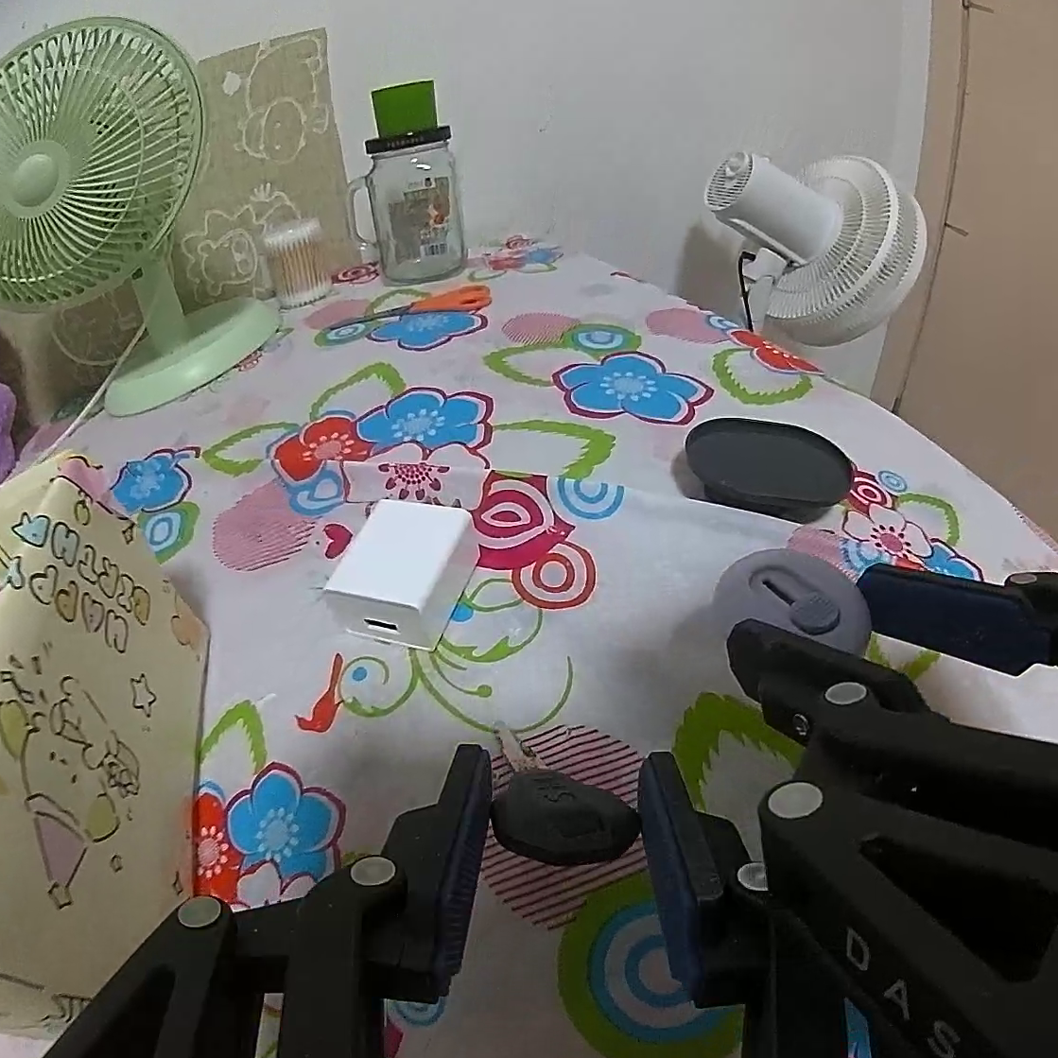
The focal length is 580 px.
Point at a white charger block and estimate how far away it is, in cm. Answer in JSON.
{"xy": [398, 581], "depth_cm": 18.1}
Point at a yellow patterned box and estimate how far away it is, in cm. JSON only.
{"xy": [72, 659], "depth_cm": 10.7}
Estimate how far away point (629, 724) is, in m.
0.17
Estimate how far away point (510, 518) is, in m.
0.23
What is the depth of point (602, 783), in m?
0.16
